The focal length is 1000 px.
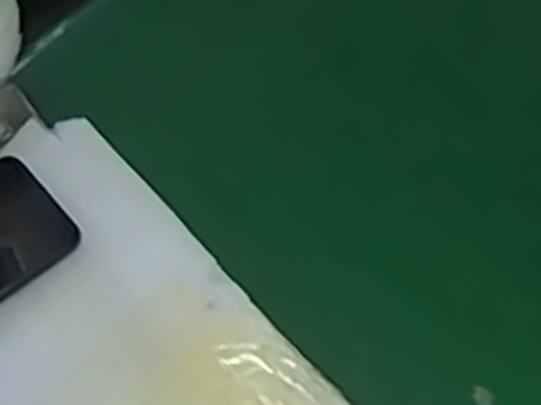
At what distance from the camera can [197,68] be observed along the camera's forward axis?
2.391ft

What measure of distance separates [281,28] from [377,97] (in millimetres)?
96

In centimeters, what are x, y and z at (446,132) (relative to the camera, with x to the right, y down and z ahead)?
(13.5, -5.4, 79.4)

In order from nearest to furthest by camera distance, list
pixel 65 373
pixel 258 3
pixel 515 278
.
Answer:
pixel 65 373 → pixel 258 3 → pixel 515 278

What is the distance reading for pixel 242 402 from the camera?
0.53m

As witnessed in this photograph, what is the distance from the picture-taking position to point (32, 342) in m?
0.54

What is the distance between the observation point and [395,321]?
830 mm

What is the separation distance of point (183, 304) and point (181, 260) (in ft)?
0.09

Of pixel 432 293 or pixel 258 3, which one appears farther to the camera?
pixel 432 293

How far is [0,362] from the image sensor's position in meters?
0.54

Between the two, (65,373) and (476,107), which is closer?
(65,373)

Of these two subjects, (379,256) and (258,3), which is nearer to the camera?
(258,3)

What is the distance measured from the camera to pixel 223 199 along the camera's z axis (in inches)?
30.79

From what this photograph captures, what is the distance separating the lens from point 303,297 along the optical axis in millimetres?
821

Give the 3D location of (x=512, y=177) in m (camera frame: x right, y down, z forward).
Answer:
(0.186, -0.019, 0.799)

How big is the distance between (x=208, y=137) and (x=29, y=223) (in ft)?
0.50

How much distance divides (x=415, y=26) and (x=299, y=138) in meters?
0.12

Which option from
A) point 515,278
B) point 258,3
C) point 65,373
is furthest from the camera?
point 515,278

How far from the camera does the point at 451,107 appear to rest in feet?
2.58

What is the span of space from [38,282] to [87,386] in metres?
0.07

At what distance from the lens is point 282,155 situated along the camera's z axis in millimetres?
782

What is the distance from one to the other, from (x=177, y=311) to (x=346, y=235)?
0.943 ft

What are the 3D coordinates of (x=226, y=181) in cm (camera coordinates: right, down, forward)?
(-3.5, -1.6, 77.7)
